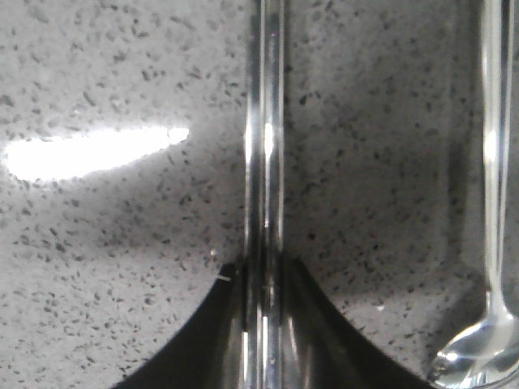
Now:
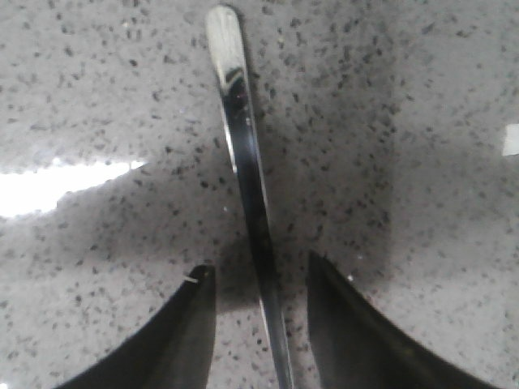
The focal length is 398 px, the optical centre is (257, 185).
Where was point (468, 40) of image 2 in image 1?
out of view
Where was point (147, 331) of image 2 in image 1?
on the gripper
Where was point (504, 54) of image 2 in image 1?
out of view
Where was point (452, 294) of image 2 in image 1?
out of view
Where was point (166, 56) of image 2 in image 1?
out of view
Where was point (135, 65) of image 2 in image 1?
out of view
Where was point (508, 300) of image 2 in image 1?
out of view
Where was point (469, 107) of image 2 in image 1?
out of view
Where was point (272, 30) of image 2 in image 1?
out of view
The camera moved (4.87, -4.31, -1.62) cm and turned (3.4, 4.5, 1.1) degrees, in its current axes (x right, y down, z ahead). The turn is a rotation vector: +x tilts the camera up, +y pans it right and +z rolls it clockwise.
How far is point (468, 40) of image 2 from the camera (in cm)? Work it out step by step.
Match in image 1: out of view, so can't triangulate
Estimated depth ≈ 11.8 cm
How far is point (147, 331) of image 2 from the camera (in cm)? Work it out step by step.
Match in image 1: it moves with the camera, so can't triangulate
Estimated depth ≈ 8.0 cm
